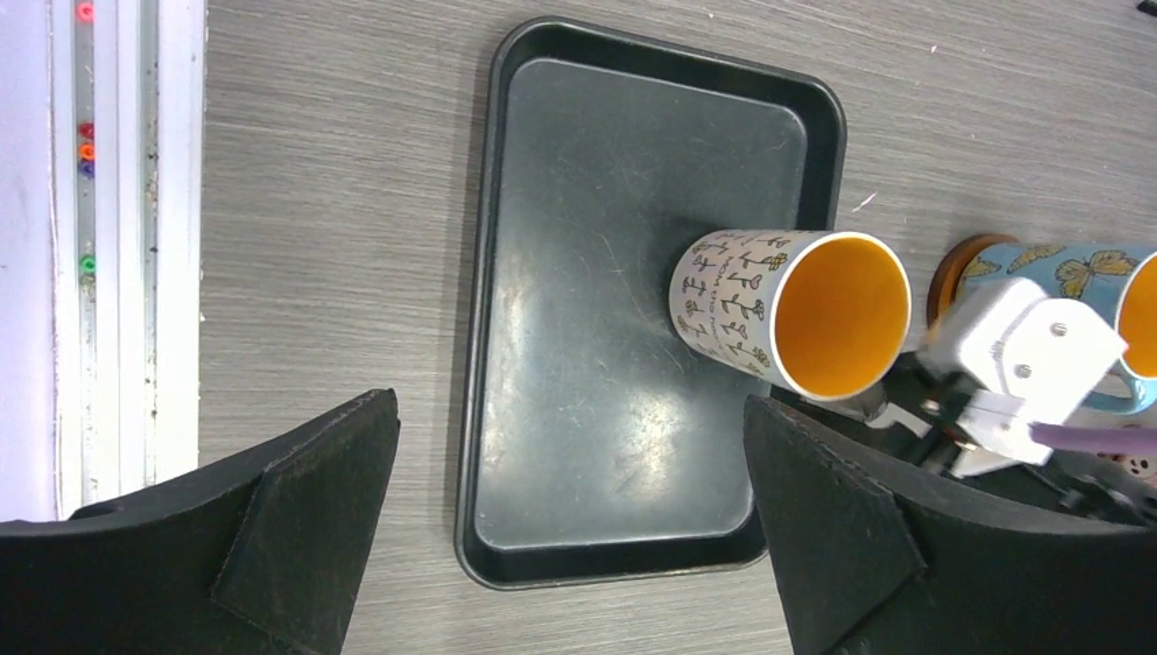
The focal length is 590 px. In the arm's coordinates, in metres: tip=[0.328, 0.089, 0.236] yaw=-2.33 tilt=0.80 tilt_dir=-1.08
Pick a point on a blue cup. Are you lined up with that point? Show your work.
Blue cup: pixel (1099, 273)
Where the gripper would land if lowered vertically: (468, 321)
Gap right in the image ≈ 0.385 m
Gap up in the image ≈ 0.025 m
Image right, in the arm's axes = (cos(yaw), sin(yaw)) = (cos(-2.33), sin(-2.33)) = (-0.688, -0.725)
Image up, in the arm's axes = (-sin(yaw), cos(yaw)) = (0.725, -0.688)
Move = gap right * image right + gap up * image up = 0.385 * (-0.688, -0.725) + 0.025 * (0.725, -0.688) = (-0.247, -0.296) m
New position = tip + move = (0.328, 0.089) + (-0.247, -0.296) = (0.081, -0.207) m
Distance to move = sqrt((-0.247)^2 + (-0.296)^2) = 0.386 m
Lined up (within 0.02 m)? 0.386 >= 0.02, so no
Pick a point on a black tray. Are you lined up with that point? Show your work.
Black tray: pixel (661, 142)
Where the gripper would land if lowered vertically: (468, 321)
Gap right in the image ≈ 0.129 m
Gap up in the image ≈ 0.110 m
Image right, in the arm's axes = (cos(yaw), sin(yaw)) = (cos(-2.33), sin(-2.33)) = (-0.688, -0.725)
Image up, in the arm's axes = (-sin(yaw), cos(yaw)) = (0.725, -0.688)
Move = gap right * image right + gap up * image up = 0.129 * (-0.688, -0.725) + 0.110 * (0.725, -0.688) = (-0.009, -0.169) m
New position = tip + move = (0.328, 0.089) + (-0.009, -0.169) = (0.319, -0.080) m
Distance to move = sqrt((-0.009)^2 + (-0.169)^2) = 0.169 m
Lined up (within 0.02 m)? 0.169 >= 0.02, so no
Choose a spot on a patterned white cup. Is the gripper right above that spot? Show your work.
Patterned white cup: pixel (805, 287)
Where the gripper would land if lowered vertically: (468, 321)
Gap right in the image ≈ 0.201 m
Gap up in the image ≈ 0.018 m
Image right, in the arm's axes = (cos(yaw), sin(yaw)) = (cos(-2.33), sin(-2.33)) = (-0.688, -0.725)
Image up, in the arm's axes = (-sin(yaw), cos(yaw)) = (0.725, -0.688)
Move = gap right * image right + gap up * image up = 0.201 * (-0.688, -0.725) + 0.018 * (0.725, -0.688) = (-0.125, -0.158) m
New position = tip + move = (0.328, 0.089) + (-0.125, -0.158) = (0.203, -0.069) m
Distance to move = sqrt((-0.125)^2 + (-0.158)^2) = 0.201 m
Lined up (within 0.02 m)? 0.201 >= 0.02, so no
